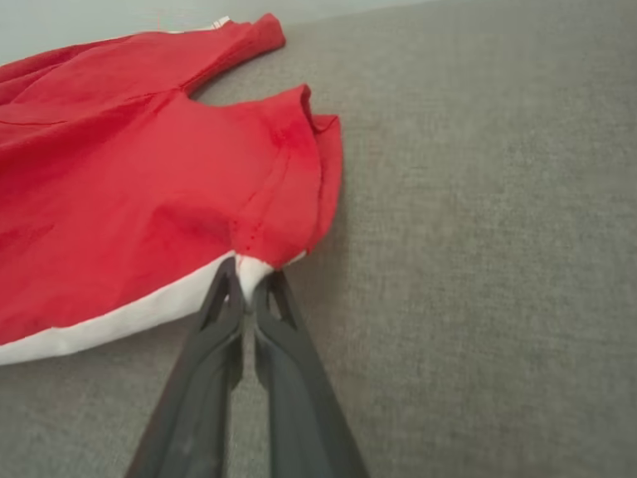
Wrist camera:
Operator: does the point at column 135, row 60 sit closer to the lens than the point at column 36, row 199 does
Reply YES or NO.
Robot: NO
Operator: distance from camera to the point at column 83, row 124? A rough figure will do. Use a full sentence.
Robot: The depth of the point at column 83, row 124 is 195 millimeters.
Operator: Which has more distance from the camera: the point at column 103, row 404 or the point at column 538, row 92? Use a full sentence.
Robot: Out of the point at column 538, row 92 and the point at column 103, row 404, the one further from the camera is the point at column 538, row 92.
